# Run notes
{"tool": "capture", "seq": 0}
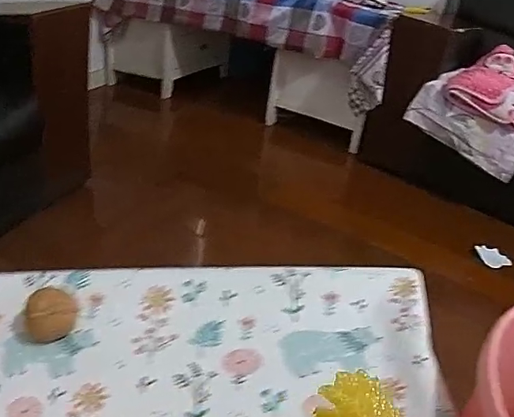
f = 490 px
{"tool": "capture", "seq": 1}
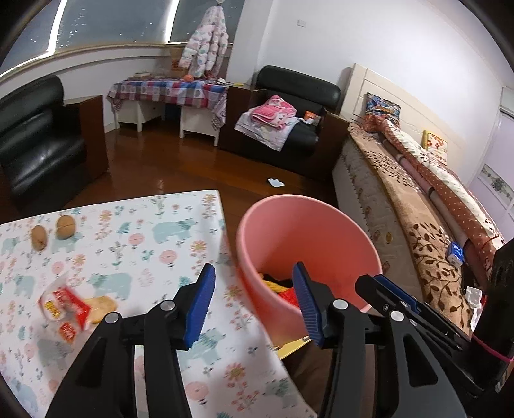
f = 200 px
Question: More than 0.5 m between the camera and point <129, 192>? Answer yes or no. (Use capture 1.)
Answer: yes

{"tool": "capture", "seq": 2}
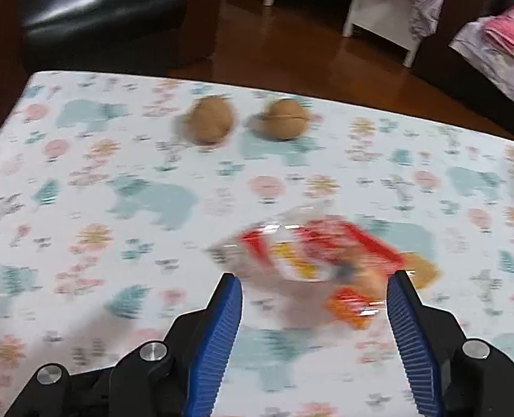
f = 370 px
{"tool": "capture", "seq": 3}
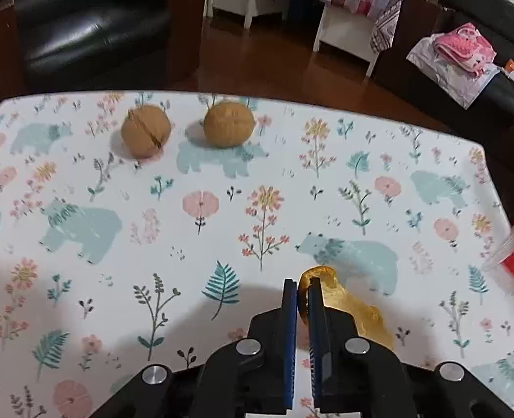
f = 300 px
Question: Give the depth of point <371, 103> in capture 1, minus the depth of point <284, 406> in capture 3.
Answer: 1.30 m

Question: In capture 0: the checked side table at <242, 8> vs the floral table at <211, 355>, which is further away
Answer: the checked side table

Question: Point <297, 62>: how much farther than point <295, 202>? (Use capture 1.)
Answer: roughly 1.14 m

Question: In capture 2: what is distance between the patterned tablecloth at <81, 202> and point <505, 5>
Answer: roughly 1.90 m

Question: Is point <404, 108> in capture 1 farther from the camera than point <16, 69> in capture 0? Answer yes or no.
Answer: yes

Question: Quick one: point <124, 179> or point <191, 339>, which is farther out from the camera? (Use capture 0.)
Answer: point <124, 179>

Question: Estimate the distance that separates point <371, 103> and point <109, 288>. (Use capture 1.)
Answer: roughly 2.06 m

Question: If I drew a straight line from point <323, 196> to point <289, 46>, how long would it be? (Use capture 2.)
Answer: roughly 1.45 m

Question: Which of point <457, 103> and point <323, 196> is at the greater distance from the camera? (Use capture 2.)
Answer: point <457, 103>

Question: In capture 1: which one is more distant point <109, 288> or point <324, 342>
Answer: point <109, 288>

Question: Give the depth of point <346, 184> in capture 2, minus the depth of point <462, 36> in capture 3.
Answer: -0.77 m

